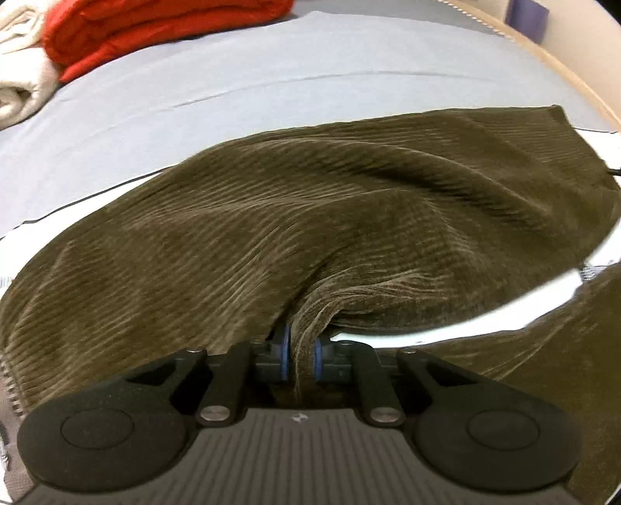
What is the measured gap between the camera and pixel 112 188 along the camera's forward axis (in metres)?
0.242

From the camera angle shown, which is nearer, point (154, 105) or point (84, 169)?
point (84, 169)

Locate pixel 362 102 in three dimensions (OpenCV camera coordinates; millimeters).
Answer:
(70, -184, 294)

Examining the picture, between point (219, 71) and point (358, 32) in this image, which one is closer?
point (219, 71)

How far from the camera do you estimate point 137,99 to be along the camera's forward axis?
32.9 cm

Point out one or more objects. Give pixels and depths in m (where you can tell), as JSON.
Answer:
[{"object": "white mat", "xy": [23, 232]}, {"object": "olive-brown corduroy pants", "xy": [310, 217]}, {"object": "cream towel", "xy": [19, 78]}, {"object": "grey sheet", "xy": [271, 78], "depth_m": 0.329}, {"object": "folded red garment", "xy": [155, 27]}]

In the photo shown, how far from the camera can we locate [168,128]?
0.927 feet

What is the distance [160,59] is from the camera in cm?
40.3

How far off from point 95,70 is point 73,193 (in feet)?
1.469

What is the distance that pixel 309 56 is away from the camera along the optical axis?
1.196 feet

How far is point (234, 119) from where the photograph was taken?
0.930ft

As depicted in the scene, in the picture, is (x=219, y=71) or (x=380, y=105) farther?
(x=219, y=71)

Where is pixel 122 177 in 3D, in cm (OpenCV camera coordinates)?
(-18.5, -8.7, 24.9)

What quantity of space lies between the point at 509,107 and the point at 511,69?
0.307m

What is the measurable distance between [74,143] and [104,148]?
0.284ft

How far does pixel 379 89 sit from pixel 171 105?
0.877 ft

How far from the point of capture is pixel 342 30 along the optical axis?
0.440m

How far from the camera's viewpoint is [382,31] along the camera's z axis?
1.477ft
